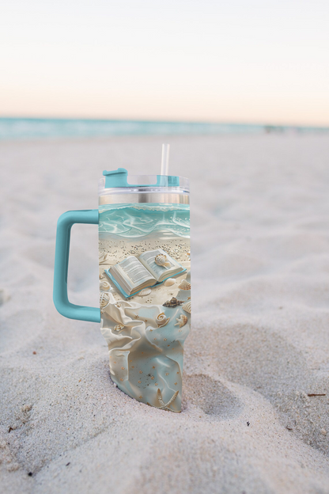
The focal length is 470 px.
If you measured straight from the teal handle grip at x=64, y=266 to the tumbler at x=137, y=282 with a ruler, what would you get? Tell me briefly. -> It comes to 114mm.
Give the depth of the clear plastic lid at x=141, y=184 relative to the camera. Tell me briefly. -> Estimated at 498mm.
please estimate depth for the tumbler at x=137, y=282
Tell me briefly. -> The tumbler at x=137, y=282 sits about 498mm away.
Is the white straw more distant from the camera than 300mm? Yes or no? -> Yes
